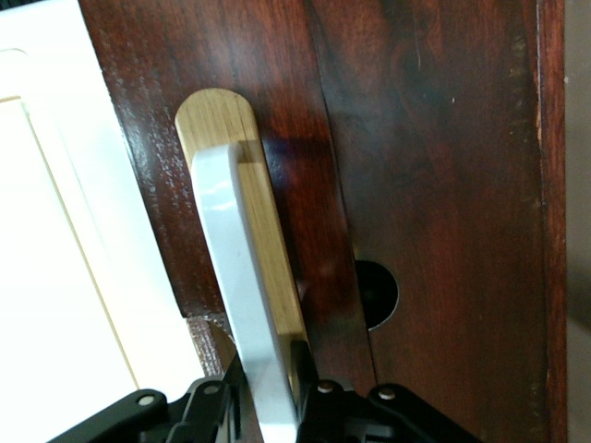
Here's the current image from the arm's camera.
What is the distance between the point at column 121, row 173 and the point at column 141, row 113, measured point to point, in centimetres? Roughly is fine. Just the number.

5

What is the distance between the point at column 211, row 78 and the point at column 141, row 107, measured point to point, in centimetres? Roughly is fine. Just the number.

3

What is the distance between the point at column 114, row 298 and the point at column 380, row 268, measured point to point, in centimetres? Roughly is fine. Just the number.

14

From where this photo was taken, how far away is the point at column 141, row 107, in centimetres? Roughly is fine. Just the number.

13

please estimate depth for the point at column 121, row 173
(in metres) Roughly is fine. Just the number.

0.17

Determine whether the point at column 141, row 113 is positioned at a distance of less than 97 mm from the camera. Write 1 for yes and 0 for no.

0

